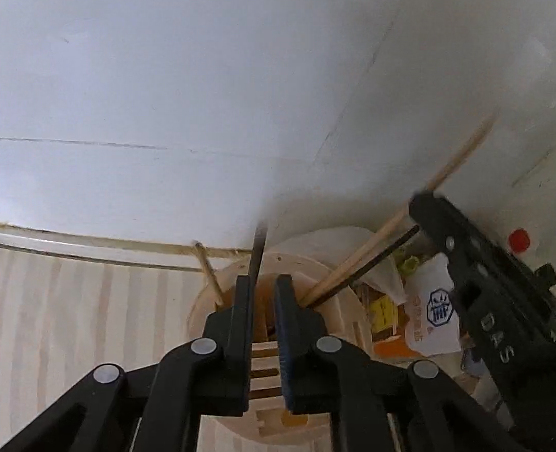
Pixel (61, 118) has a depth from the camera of 7.2 inches.
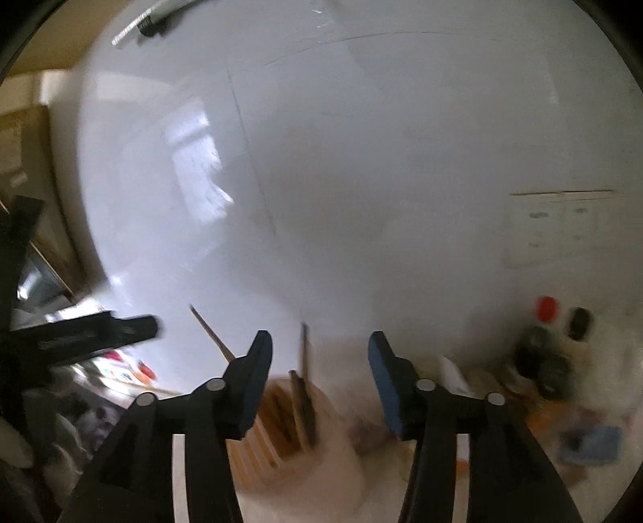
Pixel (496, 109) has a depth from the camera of 5.4 inches.
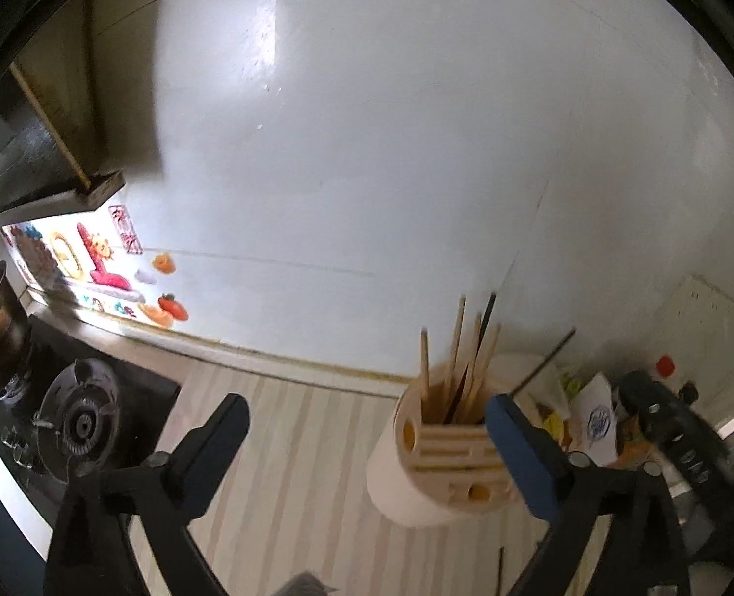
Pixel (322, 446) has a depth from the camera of 15.2 inches.
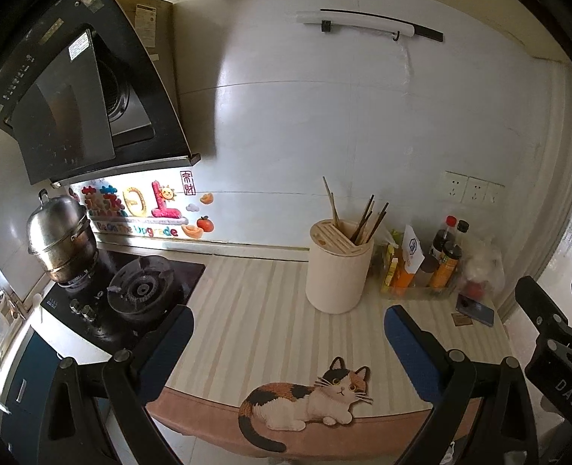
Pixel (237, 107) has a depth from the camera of 19.2 inches.
